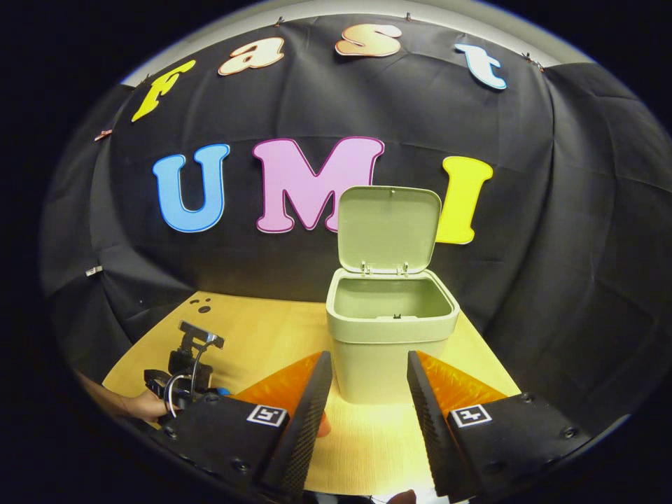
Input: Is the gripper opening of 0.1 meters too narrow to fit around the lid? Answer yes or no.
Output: Yes
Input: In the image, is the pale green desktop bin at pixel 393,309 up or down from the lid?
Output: Down
